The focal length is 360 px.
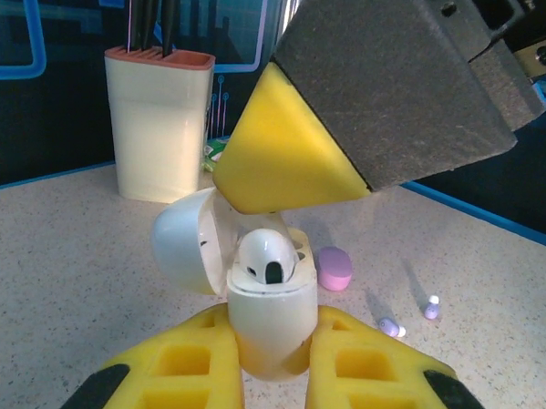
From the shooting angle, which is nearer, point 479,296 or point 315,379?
point 315,379

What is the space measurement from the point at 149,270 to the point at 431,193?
1.952 ft

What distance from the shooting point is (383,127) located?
7.1 cm

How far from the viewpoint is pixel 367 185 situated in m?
0.076

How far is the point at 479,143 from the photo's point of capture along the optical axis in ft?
0.228

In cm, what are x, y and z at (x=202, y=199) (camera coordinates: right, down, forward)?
(-2.0, -0.1, 9.9)

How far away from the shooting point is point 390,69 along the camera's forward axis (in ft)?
0.219

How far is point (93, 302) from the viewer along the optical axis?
0.348m

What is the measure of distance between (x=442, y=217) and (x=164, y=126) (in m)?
0.490

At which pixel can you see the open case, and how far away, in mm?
[269,323], 76 mm

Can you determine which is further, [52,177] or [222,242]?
[52,177]

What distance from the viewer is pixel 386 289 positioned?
1.423 ft

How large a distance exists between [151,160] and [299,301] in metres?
0.458

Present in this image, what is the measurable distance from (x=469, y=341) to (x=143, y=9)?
1.880 feet

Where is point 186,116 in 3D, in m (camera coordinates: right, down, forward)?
(-0.114, -0.116, 0.465)

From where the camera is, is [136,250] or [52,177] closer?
[136,250]

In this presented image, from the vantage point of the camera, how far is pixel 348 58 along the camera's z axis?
6.7 cm

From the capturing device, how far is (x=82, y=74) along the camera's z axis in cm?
55.8
